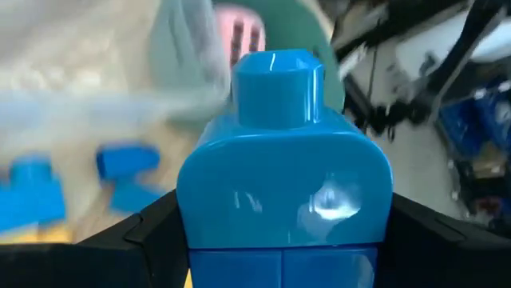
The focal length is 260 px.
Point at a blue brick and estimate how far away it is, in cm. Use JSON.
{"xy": [283, 176], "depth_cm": 7.4}
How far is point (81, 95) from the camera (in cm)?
27.1
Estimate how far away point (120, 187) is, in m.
0.265
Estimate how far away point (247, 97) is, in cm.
7.6
